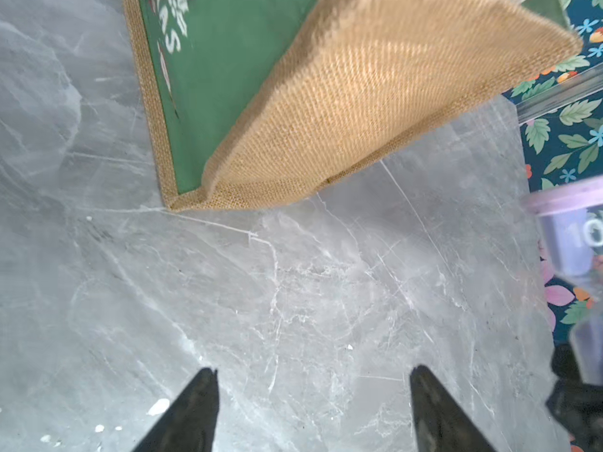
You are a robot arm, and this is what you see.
Measured from the fingertips, the canvas bag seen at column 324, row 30 is 3.9 in away.
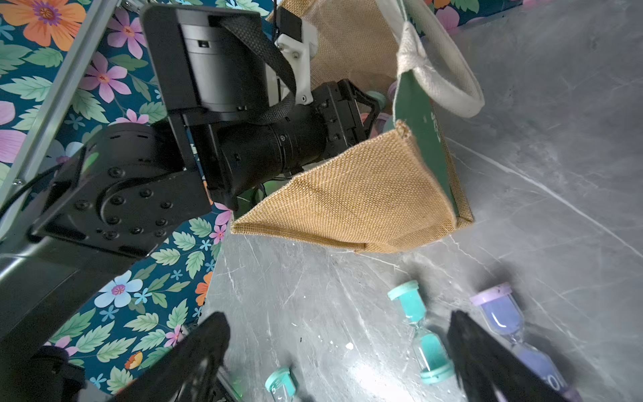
Measured from the fingertips, the canvas bag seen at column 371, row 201 is 5.2 in away.
